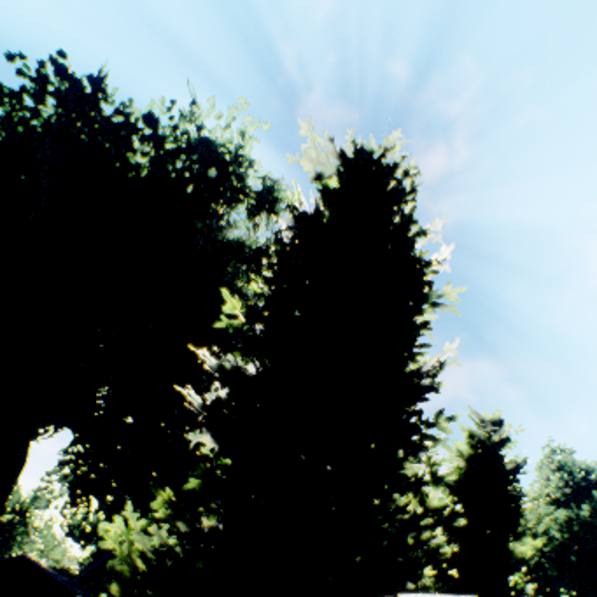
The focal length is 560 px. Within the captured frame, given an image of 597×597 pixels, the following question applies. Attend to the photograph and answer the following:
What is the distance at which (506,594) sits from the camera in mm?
35109

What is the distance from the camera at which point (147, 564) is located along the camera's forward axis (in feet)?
19.9

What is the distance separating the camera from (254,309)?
46593mm

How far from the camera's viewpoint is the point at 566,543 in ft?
174

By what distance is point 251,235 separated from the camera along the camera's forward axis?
43.2m

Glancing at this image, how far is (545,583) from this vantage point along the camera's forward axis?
54.8m

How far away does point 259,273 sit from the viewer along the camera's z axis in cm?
4258

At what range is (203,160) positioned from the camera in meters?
44.0

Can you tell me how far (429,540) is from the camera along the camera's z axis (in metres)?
7.59
